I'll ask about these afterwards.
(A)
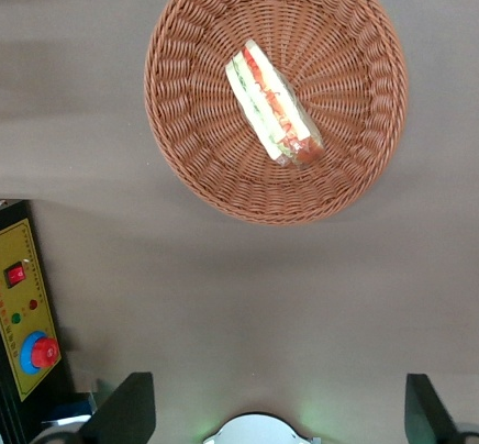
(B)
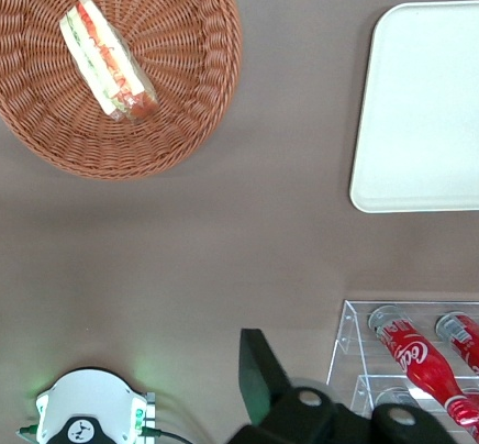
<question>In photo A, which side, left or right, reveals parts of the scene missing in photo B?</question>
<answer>left</answer>
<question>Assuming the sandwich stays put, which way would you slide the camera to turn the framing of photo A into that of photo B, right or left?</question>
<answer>right</answer>
